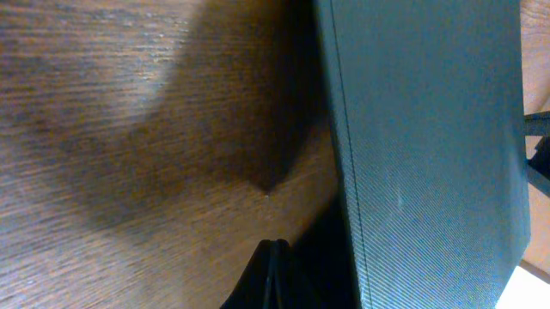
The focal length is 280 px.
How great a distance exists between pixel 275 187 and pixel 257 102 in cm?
4.0

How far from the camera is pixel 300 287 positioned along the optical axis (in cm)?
6.2

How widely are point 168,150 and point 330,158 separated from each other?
8.0 centimetres

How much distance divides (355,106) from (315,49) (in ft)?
0.111

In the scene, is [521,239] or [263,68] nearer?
[263,68]

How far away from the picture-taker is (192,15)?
66 mm

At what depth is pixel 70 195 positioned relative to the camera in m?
0.066

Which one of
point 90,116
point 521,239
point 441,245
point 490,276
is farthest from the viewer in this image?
point 521,239

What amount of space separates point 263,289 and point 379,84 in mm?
63

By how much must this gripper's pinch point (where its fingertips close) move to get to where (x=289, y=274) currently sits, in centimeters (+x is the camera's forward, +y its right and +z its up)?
(-2.7, 0.4, 0.5)

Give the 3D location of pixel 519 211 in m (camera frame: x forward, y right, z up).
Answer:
(0.188, 0.166, -0.038)

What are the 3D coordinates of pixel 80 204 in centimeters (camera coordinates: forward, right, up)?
(6.9, -4.9, -1.2)

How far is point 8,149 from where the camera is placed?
0.055 m

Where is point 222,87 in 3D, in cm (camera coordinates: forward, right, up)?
(8.0, -1.5, 1.9)

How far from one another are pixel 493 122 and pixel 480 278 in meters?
0.084

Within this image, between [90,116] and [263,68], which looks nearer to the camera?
[90,116]

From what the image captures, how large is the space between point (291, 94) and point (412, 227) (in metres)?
0.061

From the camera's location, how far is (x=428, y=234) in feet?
0.333

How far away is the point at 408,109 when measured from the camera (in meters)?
0.092

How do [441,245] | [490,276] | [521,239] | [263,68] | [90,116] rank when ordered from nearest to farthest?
[90,116]
[263,68]
[441,245]
[490,276]
[521,239]

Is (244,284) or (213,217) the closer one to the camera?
(244,284)

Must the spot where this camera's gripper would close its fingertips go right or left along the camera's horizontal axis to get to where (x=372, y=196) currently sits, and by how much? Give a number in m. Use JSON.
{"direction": "right", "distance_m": 0.028}

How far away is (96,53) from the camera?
5.7 centimetres

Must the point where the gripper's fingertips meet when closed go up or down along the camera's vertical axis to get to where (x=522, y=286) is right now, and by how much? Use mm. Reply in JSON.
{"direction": "down", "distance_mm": 329}

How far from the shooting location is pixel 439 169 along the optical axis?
0.353ft

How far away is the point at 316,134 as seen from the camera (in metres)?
0.118

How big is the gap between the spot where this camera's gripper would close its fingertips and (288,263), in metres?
0.023
